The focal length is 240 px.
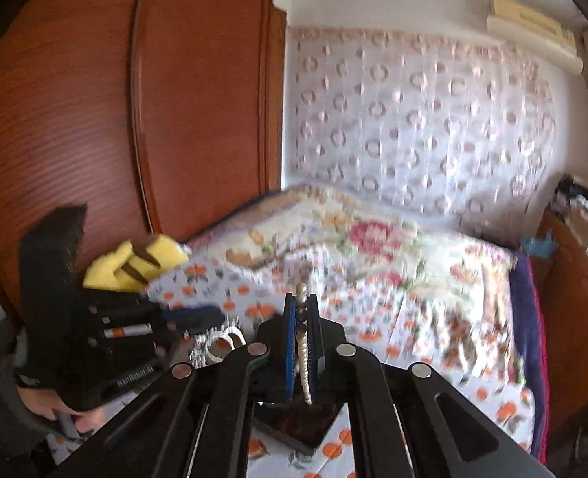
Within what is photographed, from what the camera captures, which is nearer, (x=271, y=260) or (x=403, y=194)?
(x=271, y=260)

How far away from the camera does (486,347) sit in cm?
49.6

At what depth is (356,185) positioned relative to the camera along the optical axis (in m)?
2.06

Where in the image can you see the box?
[298, 421]

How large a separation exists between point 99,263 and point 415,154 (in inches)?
79.20

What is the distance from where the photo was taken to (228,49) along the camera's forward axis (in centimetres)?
82.0

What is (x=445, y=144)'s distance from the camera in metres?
1.48

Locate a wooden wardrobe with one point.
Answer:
(105, 114)

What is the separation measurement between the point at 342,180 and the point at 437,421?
2186 millimetres

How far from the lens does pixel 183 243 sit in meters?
1.01

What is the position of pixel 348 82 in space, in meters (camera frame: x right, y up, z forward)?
(0.437, 1.298, 1.664)

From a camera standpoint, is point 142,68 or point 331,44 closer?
point 142,68

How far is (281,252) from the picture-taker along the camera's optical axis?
941mm

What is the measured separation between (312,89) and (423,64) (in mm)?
990

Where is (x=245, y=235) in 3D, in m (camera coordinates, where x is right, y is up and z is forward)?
(-0.190, 0.013, 0.937)

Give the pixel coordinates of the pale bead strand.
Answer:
[302,350]

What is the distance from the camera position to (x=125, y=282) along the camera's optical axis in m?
0.50

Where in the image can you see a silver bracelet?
(219, 341)

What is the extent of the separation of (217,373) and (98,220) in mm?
899

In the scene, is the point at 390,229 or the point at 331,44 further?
the point at 331,44

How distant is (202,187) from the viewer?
3.348ft
